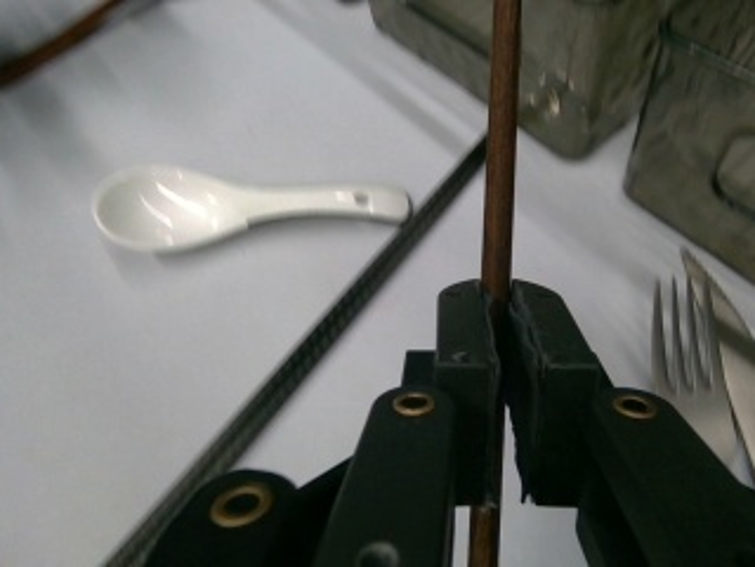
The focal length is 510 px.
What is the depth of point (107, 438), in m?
0.194
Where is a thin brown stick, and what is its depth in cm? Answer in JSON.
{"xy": [503, 76], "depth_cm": 9.1}
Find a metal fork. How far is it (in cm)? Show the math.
Pixel: (687, 379)
Edge pixels: (655, 380), (720, 368)
Apparent size = √((720 − 655)² + (380 − 368)²) = 66 px
Real size ≈ 2.2 cm
Depth = focal length × real size ÷ apparent size = 510 × 2.2 ÷ 66 = 17.0 cm
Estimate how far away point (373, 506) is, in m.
0.051
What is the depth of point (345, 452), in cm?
18.0
